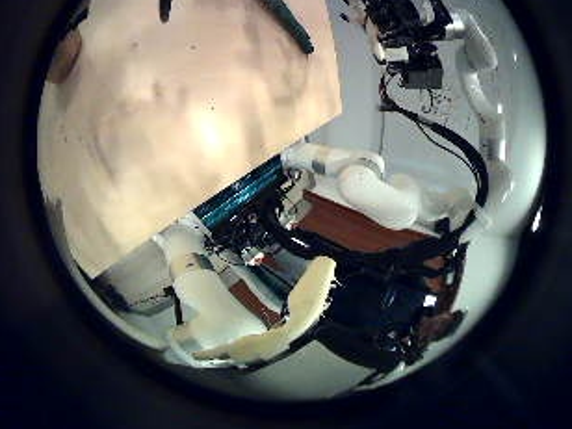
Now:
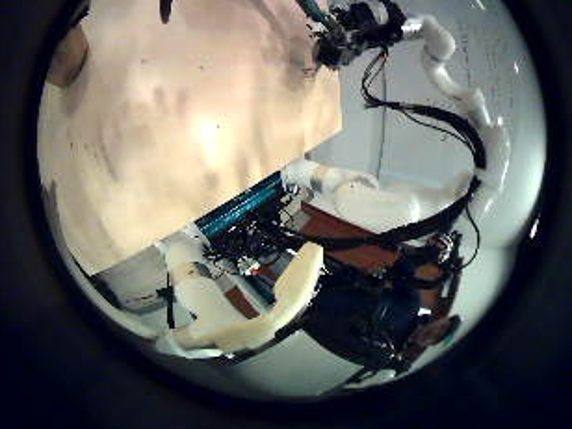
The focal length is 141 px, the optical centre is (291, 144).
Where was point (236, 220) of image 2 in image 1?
[237, 208]
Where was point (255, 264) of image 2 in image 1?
[259, 254]
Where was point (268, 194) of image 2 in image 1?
[269, 179]
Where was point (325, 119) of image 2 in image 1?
[325, 101]
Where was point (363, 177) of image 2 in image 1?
[367, 159]
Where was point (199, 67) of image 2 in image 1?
[191, 54]
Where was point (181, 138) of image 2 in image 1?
[176, 127]
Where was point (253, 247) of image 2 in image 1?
[257, 237]
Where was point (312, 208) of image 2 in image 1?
[316, 197]
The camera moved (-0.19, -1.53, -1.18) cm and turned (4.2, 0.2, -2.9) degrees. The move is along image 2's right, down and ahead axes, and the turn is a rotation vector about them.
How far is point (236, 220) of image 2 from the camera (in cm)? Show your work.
Match in image 1: (237, 208)
Lens distortion: too large to triangulate
Depth ≈ 40.6 cm
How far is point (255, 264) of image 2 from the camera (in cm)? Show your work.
Match in image 1: (259, 254)
Lens distortion: too large to triangulate
Depth ≈ 47.1 cm
